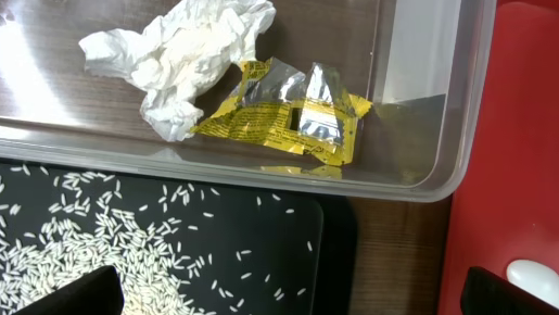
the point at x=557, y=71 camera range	27.0 centimetres
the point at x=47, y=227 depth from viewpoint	21.2 centimetres
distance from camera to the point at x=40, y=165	21.2 centimetres
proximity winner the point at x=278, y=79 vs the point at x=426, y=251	The point at x=278, y=79
